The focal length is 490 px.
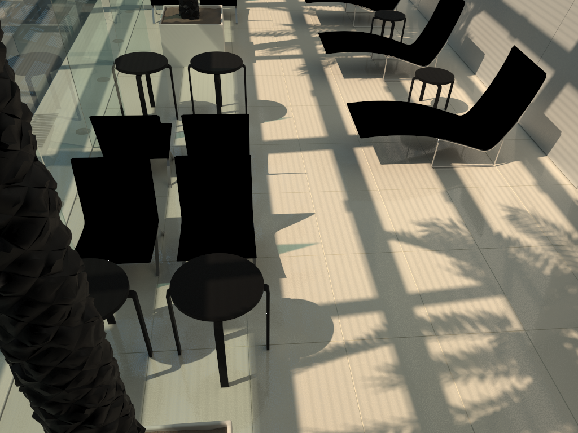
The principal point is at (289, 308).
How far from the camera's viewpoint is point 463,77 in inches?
326

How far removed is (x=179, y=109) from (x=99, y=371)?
261 inches

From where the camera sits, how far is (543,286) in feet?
15.7

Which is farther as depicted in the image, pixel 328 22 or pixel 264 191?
pixel 328 22

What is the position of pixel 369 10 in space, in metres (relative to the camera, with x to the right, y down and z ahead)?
(1.74, -6.43, 10.63)

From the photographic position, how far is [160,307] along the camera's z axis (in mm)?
4440

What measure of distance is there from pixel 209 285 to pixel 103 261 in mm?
848

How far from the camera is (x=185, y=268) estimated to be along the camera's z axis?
3678 mm

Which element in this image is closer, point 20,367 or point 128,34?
point 20,367

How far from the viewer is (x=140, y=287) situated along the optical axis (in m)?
4.61

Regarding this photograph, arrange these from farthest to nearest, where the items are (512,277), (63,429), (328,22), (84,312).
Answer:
1. (328,22)
2. (512,277)
3. (63,429)
4. (84,312)

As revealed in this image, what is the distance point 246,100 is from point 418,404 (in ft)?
18.2

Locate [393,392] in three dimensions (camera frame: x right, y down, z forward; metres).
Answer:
(0.82, 0.67, 3.89)

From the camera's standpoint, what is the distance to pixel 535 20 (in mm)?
7030

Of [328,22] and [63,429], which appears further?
[328,22]

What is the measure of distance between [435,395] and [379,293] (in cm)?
117

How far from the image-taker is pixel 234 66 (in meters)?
6.33

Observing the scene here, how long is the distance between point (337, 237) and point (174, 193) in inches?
77.9

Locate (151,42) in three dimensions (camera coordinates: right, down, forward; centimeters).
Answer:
(-250, -483, 893)

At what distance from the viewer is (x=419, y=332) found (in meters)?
4.34

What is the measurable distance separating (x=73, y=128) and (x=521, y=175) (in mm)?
5423

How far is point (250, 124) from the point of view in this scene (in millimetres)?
6881

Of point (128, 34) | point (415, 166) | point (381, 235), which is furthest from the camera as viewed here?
point (128, 34)
